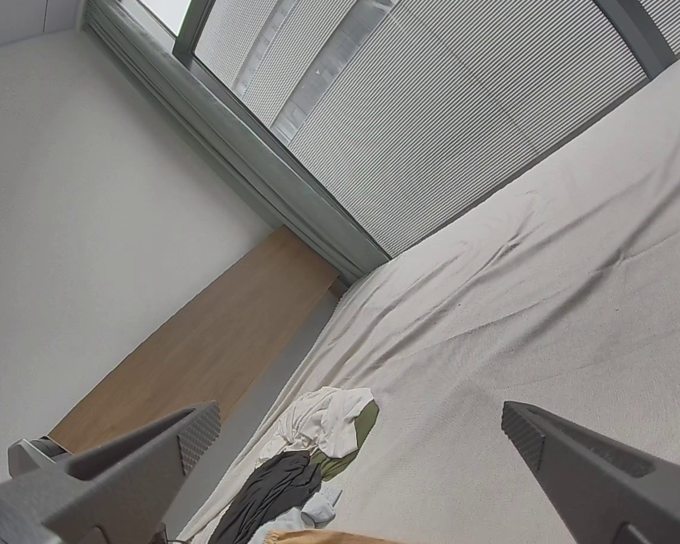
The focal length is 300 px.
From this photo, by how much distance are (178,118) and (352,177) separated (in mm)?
976

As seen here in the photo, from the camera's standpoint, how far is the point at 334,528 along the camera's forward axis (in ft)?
1.306

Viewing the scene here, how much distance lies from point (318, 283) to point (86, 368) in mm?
1034

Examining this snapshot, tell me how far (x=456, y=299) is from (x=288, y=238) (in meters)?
1.047

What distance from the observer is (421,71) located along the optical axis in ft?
3.211

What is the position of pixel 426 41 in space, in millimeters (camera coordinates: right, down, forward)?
(304, -835, 906)

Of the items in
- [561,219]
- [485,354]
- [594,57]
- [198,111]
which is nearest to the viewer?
[485,354]

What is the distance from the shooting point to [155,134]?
4.598ft

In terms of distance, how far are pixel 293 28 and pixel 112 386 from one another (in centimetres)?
152.3

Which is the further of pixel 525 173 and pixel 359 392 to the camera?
pixel 525 173

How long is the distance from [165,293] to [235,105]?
0.979 metres

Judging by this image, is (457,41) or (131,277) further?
(131,277)

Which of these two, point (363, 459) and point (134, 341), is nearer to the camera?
point (363, 459)

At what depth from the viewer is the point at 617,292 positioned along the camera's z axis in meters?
0.306

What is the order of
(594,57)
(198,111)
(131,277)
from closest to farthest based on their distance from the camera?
(594,57) → (131,277) → (198,111)

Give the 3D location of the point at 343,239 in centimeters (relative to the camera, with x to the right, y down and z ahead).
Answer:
(1.6, -15.1, 143.5)

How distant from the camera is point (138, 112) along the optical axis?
54.57 inches

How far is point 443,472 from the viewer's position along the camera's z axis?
13.46 inches

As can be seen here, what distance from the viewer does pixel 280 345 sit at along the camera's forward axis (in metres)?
1.230

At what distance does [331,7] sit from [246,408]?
1.577 m

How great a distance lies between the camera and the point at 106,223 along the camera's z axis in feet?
3.610

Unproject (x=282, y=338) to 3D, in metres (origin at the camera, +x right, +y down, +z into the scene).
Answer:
(-0.237, 0.276, 1.249)

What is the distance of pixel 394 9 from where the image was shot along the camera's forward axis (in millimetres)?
883
